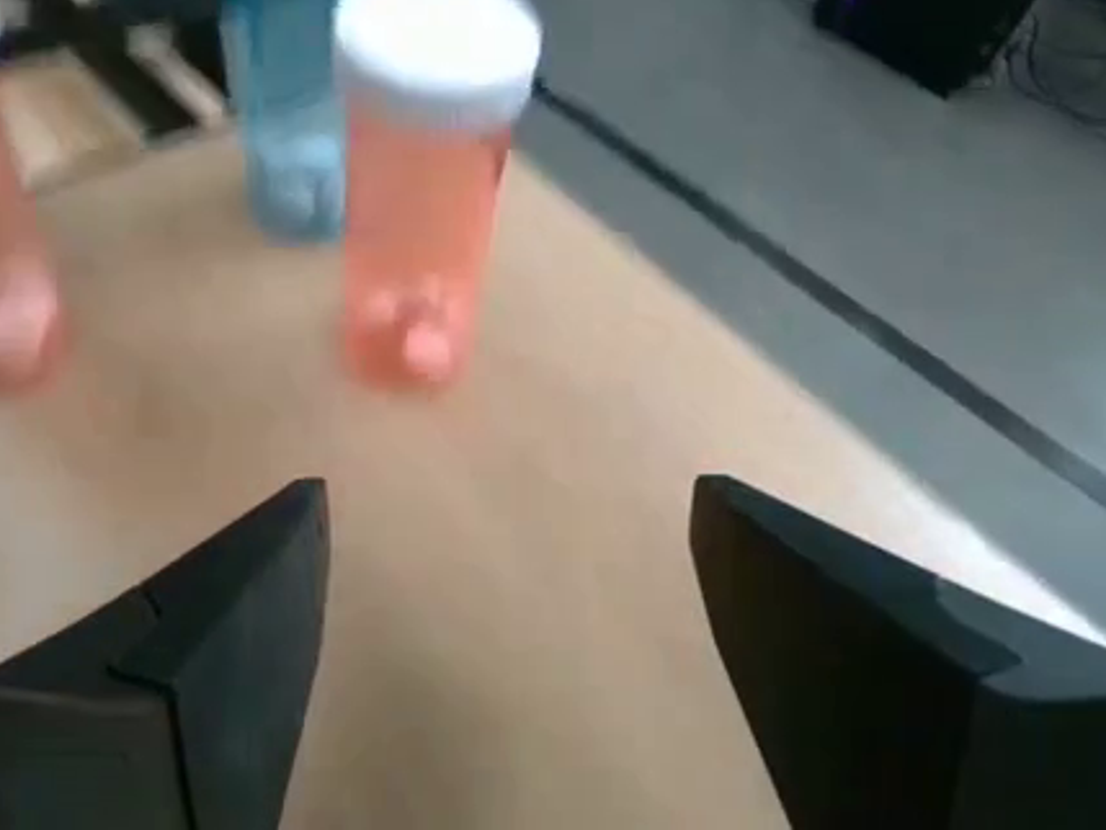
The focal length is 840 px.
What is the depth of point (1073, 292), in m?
1.725
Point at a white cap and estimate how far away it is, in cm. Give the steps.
Location: (436, 21)
Edges: (336, 43), (540, 43)
Apparent size = 540 - 336 = 204 px
True size ~ 2.5 cm
Distance = focal length * true size / apparent size = 840 * 2.5 / 204 = 10.3 cm
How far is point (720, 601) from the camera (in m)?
0.097
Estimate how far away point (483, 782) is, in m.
0.106
